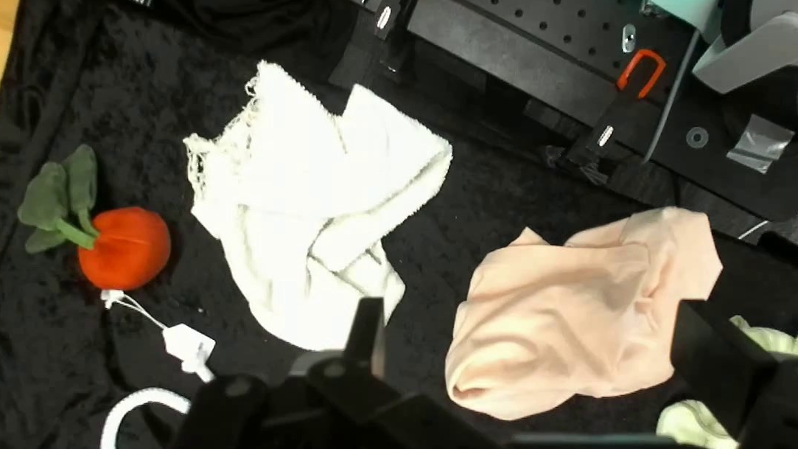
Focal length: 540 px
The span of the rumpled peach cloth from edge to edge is 13.9 centimeters.
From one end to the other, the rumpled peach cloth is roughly 25.3 centimeters.
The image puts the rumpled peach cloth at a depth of 46.2 centimeters.
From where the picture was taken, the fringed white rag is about 50.0 centimeters away.
